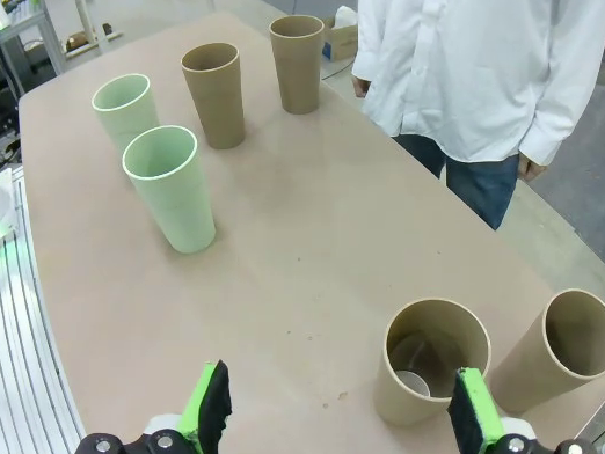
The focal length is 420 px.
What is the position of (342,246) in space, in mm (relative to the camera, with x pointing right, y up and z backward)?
(53, -25, -551)

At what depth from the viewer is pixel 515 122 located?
0.64 meters

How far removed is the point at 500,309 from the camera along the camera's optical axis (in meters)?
0.48

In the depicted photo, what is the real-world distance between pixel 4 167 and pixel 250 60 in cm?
199.4

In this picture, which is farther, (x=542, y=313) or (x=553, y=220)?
(x=553, y=220)

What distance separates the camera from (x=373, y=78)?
30.60 inches

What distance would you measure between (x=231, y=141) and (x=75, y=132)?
1.153 ft

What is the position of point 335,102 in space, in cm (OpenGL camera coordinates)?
(6.0, 23.1, -74.4)

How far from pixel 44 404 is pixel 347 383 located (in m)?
0.50

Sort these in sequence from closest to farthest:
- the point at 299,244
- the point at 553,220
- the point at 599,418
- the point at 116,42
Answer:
the point at 299,244 < the point at 599,418 < the point at 553,220 < the point at 116,42

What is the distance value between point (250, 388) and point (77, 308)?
0.27 metres

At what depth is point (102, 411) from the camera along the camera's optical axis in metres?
0.42

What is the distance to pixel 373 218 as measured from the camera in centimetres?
57.7

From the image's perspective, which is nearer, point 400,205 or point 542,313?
point 542,313

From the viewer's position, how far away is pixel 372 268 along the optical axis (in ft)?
1.73

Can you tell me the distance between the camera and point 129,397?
0.43m

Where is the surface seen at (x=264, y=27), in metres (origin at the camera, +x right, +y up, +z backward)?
(-0.286, 1.498, -2.853)

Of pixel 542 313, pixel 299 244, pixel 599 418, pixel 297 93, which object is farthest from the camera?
pixel 599 418

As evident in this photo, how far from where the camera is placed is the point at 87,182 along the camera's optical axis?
2.124 ft

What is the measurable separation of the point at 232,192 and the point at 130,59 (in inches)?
21.96

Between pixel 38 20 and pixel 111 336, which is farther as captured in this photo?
pixel 38 20

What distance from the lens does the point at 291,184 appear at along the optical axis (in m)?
0.62

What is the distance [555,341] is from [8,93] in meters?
2.99
